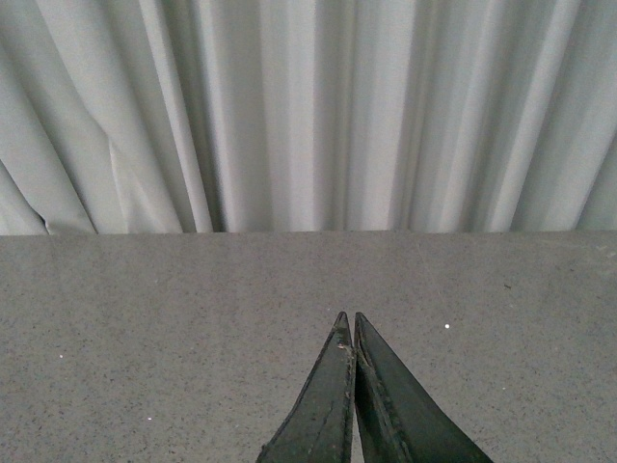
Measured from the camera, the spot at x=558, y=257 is 61.4 centimeters away.
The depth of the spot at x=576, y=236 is 66.7 centimeters.
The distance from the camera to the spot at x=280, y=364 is 43.2 centimeters.
